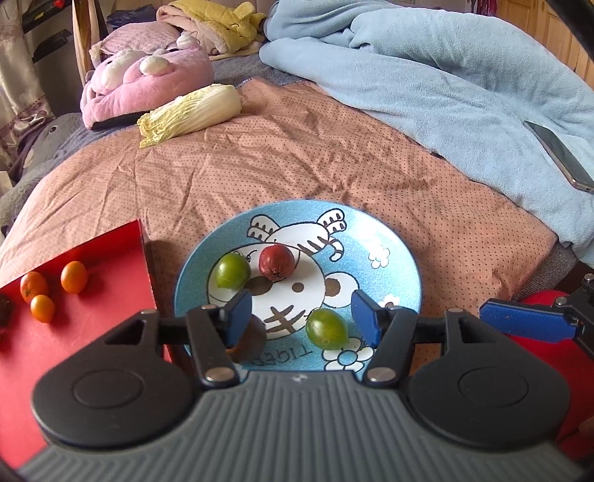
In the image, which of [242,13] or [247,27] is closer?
[242,13]

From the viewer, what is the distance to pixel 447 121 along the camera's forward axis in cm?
34.1

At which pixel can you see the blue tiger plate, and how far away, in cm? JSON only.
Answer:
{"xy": [401, 256], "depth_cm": 22.8}

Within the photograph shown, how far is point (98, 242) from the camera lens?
0.249m

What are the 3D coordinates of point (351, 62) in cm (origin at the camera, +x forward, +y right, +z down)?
(44.4, 9.4, -30.9)

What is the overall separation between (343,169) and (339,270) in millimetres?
153

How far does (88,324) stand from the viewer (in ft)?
0.656

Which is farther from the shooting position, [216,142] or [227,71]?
[227,71]

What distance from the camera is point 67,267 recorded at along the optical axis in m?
0.213

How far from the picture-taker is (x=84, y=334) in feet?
0.628

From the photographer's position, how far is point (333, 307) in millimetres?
224

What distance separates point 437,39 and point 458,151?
0.832ft

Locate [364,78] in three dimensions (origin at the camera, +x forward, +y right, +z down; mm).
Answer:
(431, 113, -267)

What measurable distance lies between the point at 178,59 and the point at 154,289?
0.560m

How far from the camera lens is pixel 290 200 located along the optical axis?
0.292m

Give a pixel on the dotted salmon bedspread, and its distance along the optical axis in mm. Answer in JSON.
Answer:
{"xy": [297, 156], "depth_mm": 386}

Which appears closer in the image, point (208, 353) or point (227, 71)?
point (208, 353)

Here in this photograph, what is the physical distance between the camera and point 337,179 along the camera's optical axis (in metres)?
0.344

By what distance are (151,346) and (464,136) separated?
40.9 cm

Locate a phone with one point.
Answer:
[559,156]

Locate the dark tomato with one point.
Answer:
(253, 339)
